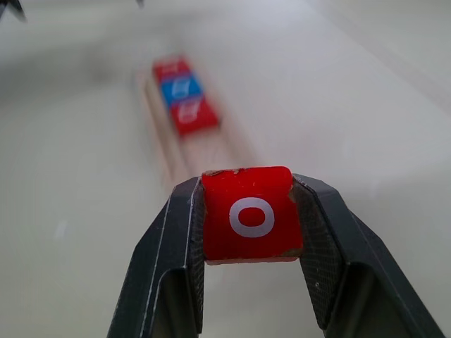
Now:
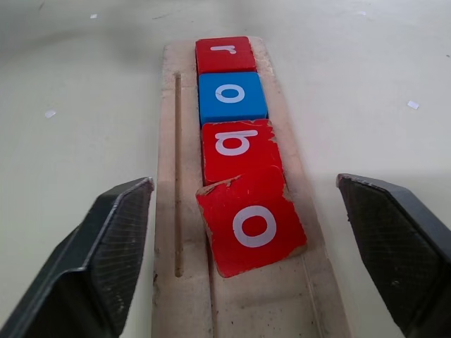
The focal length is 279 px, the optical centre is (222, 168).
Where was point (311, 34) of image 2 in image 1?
[225, 49]
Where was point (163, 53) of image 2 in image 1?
[134, 77]
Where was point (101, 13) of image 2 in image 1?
[83, 61]
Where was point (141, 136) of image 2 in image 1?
[136, 122]
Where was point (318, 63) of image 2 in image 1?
[233, 64]
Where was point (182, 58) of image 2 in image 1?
[148, 77]
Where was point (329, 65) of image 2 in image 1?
[240, 64]
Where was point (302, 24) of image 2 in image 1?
[219, 44]
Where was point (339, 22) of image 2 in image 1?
[242, 39]
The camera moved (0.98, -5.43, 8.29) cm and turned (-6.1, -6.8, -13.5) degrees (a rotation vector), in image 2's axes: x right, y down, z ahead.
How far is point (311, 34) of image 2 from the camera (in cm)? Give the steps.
In image 1: (225, 49)
Lens distortion: small
With the camera's turn undone = (225, 49) rotated by (6.1, 6.8, 13.5) degrees = (293, 19)
Parallax in x = 293 - 311 = -18 px
Pixels from centre = 293 - 222 = 71 px
Depth = (focal length * move right - pixels from centre * move ahead) / parallax = (279 * 0.98 - 71 * 8.29) / (-18) = (273.42 - 588.59) / (-18) = -315.17 / (-18) = 17.5 cm
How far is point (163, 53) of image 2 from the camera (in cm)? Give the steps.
In image 1: (134, 77)
Lens distortion: small
With the camera's turn undone = (134, 77) rotated by (6.1, 6.8, 13.5) degrees = (193, 31)
Parallax in x = 193 - 163 = 30 px
Pixels from centre = 193 - 222 = -29 px
Depth = (focal length * move right - pixels from centre * move ahead) / parallax = (279 * 0.98 - (-29) * 8.29) / 30 = (273.42 - (-240.41)) / 30 = 513.83 / 30 = 17.1 cm
